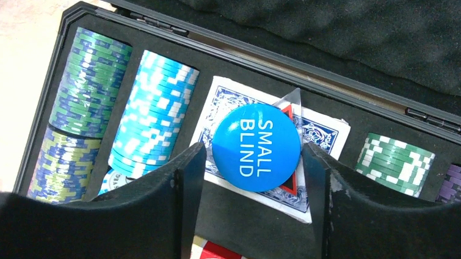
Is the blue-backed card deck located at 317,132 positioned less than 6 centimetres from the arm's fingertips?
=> Yes.
